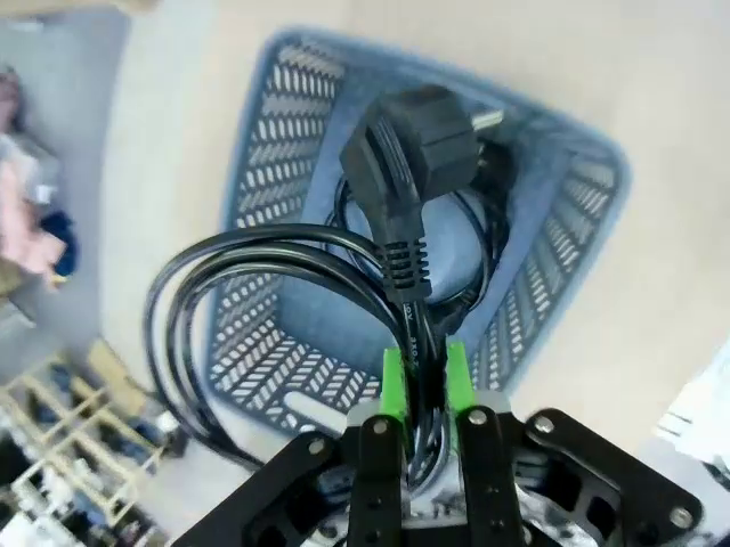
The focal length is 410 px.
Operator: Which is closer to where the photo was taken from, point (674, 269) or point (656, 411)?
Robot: Point (674, 269), I think.
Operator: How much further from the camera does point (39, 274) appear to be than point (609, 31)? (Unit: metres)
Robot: 1.89 meters farther.
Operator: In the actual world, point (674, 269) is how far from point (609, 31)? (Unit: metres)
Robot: Roughly 0.21 meters in a straight line.
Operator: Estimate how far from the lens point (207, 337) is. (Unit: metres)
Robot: Looks like 0.32 meters.
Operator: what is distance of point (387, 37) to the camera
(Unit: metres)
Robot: 0.31 meters or so.
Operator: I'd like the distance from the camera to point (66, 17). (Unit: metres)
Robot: Around 1.39 meters.
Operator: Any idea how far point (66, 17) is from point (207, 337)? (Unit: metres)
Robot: That's roughly 2.25 meters.
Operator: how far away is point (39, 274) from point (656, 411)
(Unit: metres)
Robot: It's about 3.07 meters.
